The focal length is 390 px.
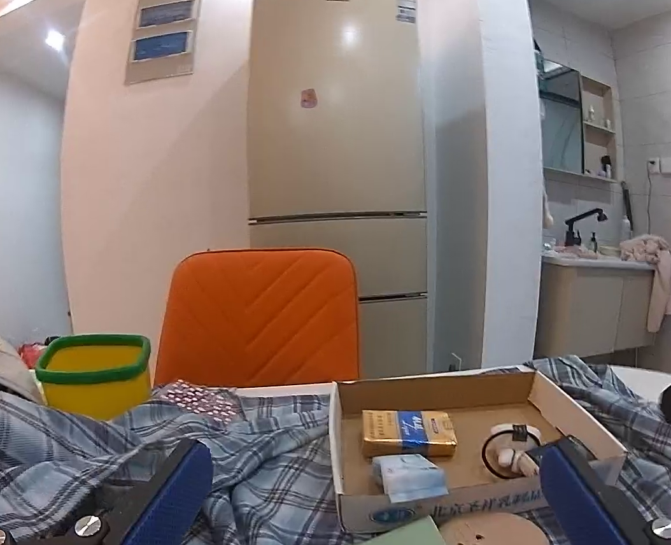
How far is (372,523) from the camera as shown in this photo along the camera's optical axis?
0.750ft

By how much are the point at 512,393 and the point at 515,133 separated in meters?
1.138

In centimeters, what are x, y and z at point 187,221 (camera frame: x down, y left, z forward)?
(-22.3, 61.4, 154.1)

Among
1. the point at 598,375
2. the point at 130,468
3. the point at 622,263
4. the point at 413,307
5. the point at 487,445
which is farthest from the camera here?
the point at 622,263

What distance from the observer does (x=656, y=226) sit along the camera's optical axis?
157.5cm

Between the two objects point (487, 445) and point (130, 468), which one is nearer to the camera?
point (130, 468)

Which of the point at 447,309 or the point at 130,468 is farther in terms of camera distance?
the point at 447,309

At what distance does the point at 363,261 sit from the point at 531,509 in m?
0.936

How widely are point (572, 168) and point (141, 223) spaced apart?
6.770 feet

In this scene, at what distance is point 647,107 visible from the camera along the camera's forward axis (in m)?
1.531

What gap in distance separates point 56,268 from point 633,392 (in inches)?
140.68

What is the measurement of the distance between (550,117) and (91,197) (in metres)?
2.194

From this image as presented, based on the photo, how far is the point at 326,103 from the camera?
107.1 cm

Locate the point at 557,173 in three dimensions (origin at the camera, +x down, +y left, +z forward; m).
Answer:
(-0.546, -1.112, 1.729)

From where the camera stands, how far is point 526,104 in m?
1.226

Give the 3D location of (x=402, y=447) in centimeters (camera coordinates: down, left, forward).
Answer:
(15.6, -5.9, 32.1)

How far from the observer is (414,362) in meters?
1.202

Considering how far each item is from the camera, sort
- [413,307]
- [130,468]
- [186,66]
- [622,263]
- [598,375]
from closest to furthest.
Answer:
[130,468] < [598,375] < [413,307] < [622,263] < [186,66]

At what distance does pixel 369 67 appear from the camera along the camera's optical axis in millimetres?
1072

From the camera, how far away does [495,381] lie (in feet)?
1.334

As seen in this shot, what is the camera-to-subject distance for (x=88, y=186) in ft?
4.778

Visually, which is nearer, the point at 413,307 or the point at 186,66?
the point at 413,307

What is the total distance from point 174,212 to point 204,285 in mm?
1038
